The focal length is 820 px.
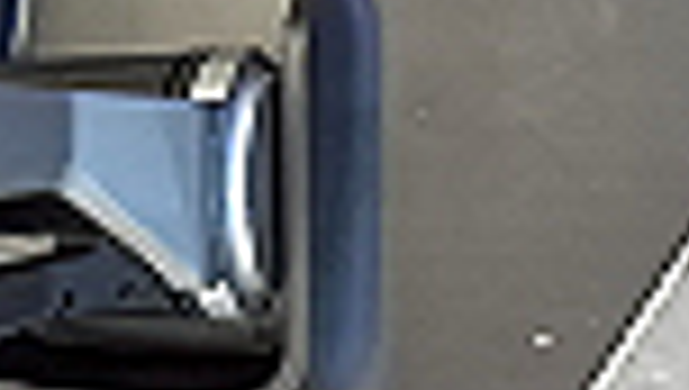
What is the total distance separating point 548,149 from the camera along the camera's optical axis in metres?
0.374

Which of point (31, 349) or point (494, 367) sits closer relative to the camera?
point (494, 367)

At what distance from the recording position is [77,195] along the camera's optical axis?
9.57 inches

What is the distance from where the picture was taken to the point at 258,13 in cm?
44.2

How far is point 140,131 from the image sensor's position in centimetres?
28.1

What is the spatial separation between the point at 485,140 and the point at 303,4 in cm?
10.5

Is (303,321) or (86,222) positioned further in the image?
(303,321)

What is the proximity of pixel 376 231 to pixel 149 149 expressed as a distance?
0.130 m

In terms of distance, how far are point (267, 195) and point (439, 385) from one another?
0.115 m

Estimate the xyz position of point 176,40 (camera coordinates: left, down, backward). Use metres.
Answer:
(0.095, -0.088, -0.455)

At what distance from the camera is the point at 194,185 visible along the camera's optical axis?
1.018 feet

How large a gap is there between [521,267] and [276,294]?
0.108 m

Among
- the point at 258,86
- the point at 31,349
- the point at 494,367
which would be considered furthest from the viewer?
the point at 31,349

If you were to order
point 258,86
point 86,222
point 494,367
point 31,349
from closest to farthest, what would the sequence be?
point 86,222
point 258,86
point 494,367
point 31,349

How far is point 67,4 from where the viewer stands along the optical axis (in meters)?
0.472

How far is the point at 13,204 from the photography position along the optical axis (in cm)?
24.8

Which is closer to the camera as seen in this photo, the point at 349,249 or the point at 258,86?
the point at 258,86

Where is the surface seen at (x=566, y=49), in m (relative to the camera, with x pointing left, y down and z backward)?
(-0.099, -0.066, -0.377)

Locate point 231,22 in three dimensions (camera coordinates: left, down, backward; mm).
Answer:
(63, -96, -447)

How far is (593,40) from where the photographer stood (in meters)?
0.375

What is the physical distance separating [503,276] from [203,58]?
16.1 cm

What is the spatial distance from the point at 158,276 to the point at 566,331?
17.8 centimetres

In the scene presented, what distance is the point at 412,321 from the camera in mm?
376
